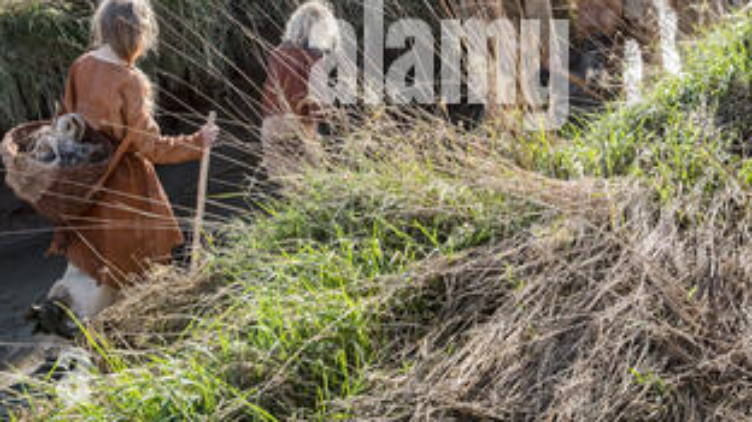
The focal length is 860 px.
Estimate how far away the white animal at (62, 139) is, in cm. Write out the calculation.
Edge pixels: (30, 144), (102, 144)
Physical size ≈ 30.1 cm
Apparent size = 102 - 30 = 72 px
Distance from the camera = focal length · physical size / apparent size = 860 · 30.1 / 72 = 359.5 cm
